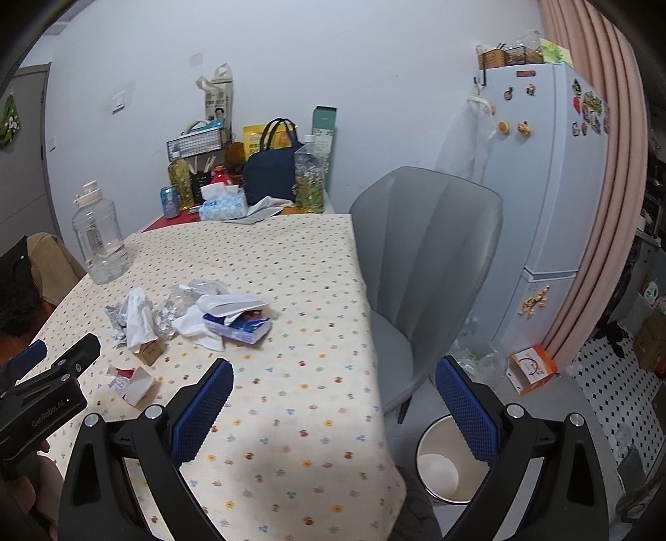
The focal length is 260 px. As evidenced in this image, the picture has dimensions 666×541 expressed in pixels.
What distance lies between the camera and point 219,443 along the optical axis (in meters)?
0.194

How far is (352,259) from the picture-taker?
513 millimetres

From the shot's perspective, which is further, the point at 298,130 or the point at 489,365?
the point at 298,130

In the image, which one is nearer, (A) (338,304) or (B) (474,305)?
(A) (338,304)

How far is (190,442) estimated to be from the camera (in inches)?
2.48

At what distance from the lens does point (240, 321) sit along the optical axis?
29.9 centimetres

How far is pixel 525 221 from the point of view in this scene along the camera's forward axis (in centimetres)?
77.9

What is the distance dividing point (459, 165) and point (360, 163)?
19.22 inches

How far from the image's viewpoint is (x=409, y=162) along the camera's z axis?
107.3 cm

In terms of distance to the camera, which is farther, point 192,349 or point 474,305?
point 474,305

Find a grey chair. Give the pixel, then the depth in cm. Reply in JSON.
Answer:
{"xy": [425, 266], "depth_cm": 66.0}

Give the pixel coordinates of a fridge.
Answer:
[550, 175]

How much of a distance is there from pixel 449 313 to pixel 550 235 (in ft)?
2.069

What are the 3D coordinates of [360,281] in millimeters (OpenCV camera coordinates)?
(49, -7, 460)

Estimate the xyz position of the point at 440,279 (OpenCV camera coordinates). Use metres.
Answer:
(0.269, -0.014, 0.601)

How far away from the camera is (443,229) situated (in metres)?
0.605

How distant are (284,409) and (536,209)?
3.389 feet

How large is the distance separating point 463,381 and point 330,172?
113.5cm

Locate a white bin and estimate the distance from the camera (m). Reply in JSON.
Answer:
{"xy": [452, 462], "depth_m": 0.599}

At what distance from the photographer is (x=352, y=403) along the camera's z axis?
24.3 cm
